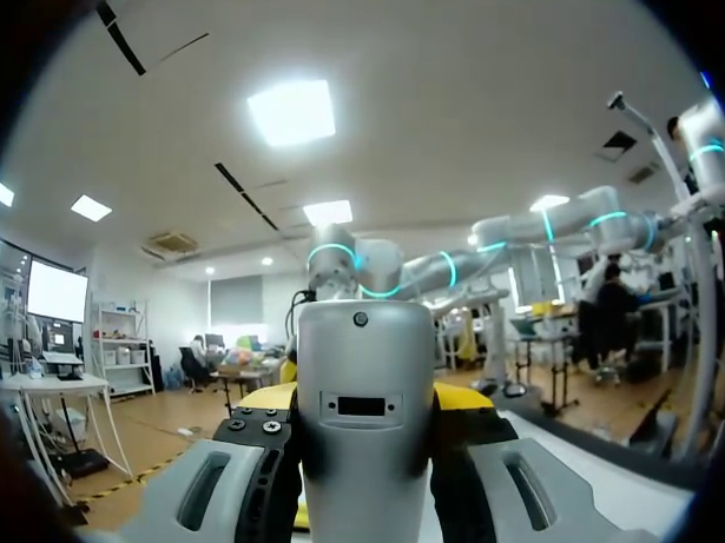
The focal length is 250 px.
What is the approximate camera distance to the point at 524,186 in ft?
9.462

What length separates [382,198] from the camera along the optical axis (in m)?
3.141

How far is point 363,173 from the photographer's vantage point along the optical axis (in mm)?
2576

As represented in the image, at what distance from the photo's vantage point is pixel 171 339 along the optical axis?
3871 millimetres

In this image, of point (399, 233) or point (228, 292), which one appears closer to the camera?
point (399, 233)

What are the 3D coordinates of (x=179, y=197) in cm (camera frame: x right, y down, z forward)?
(-214.3, -88.3, 225.8)

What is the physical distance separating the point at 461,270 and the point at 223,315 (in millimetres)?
5273

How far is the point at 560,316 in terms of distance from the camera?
10.606 ft

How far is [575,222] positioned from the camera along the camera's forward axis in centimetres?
49.8

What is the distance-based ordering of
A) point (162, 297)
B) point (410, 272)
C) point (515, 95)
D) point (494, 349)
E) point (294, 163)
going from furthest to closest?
point (162, 297), point (294, 163), point (494, 349), point (515, 95), point (410, 272)

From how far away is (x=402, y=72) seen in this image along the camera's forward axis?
1.342m

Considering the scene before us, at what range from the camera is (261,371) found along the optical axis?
1.837 m

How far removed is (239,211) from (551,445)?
3.479 m

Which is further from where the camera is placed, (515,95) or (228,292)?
(228,292)

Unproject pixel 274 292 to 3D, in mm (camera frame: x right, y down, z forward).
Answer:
(-1823, 430, 4918)

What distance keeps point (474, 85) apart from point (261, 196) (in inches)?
98.37

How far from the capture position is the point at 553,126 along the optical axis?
1659 millimetres

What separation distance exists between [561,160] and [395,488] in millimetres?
3602

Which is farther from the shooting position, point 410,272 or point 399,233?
point 399,233

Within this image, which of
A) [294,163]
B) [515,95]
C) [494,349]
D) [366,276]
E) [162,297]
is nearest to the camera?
[366,276]

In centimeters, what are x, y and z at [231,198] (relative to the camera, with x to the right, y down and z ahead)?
(-155.5, -87.4, 259.0)

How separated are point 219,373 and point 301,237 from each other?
8.853 feet

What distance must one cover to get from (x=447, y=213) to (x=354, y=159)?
198.6 centimetres
